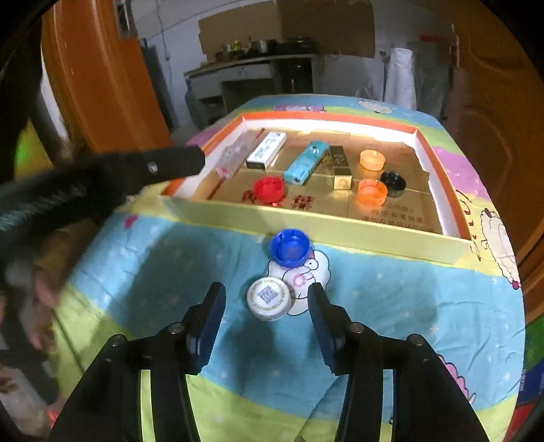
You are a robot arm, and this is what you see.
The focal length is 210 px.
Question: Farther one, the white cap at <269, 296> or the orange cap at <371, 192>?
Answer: The orange cap

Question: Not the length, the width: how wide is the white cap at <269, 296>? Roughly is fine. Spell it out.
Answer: Three centimetres

